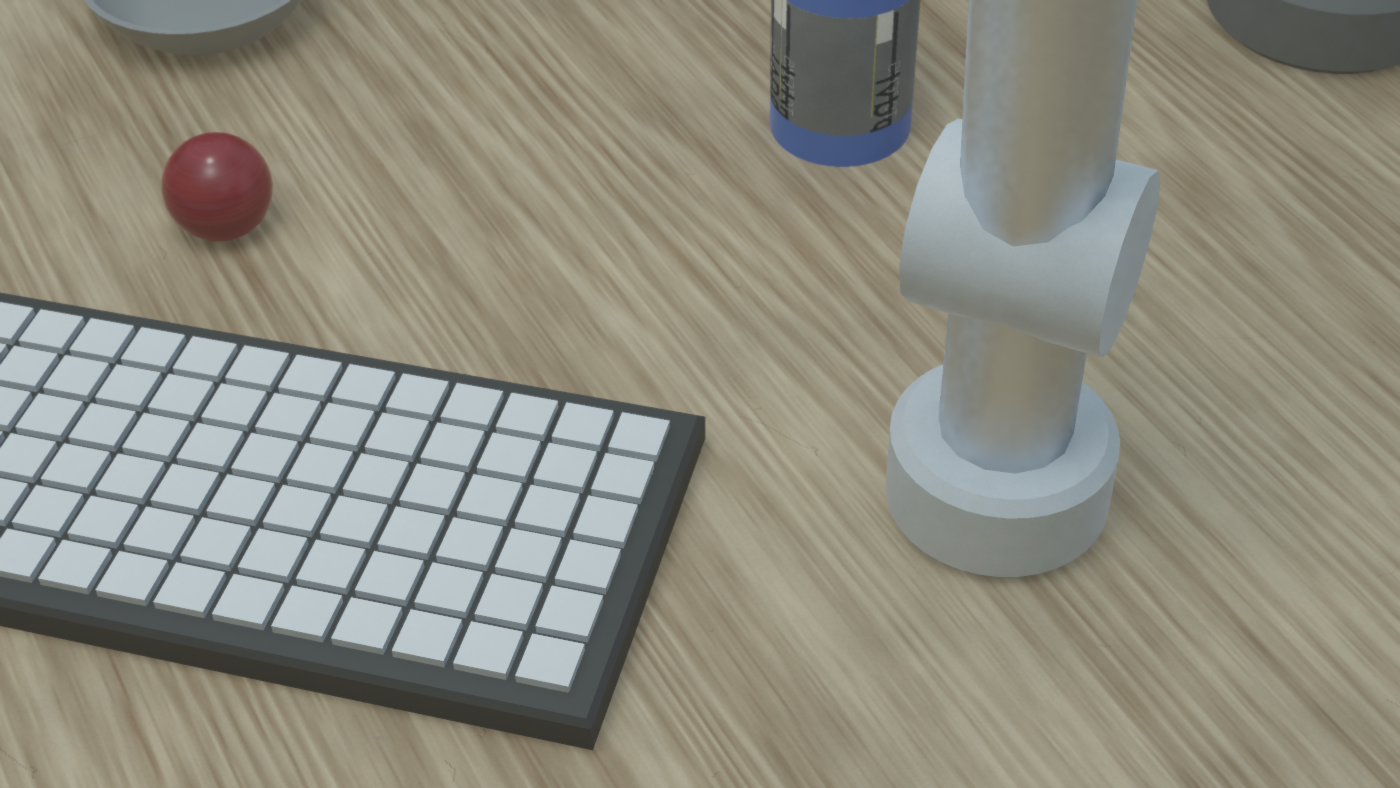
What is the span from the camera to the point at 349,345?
722mm

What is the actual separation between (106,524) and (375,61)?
0.900 ft

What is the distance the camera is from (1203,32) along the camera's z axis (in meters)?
0.851

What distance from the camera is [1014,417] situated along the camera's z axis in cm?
61.0

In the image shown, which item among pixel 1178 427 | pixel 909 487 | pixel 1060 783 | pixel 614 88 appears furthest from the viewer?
pixel 614 88

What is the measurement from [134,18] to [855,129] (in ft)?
1.013

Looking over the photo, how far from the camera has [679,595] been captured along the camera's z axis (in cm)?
63.9

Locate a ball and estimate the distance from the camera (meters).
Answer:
(217,186), 0.735 meters

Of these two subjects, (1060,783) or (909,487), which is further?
(909,487)

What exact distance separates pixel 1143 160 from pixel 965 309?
238 millimetres

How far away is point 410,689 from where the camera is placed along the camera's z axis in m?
0.598

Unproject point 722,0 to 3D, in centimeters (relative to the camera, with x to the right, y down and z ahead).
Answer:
(1.0, -16.6, 87.2)

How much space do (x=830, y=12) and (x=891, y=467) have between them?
187 mm

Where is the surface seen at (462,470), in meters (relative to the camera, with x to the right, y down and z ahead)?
(-0.076, 0.024, 0.658)

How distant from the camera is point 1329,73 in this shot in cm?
83.0

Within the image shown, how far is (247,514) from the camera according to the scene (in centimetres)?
64.2

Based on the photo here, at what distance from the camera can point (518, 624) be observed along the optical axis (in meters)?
0.611

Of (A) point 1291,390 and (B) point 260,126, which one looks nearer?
(A) point 1291,390
